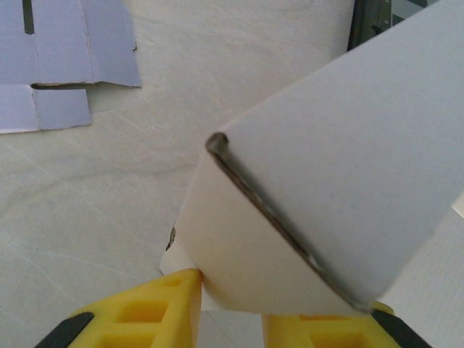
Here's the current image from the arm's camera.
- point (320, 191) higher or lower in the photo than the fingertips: higher
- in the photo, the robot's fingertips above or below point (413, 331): above
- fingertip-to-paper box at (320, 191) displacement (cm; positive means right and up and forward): [+1.4, +5.0, -2.8]
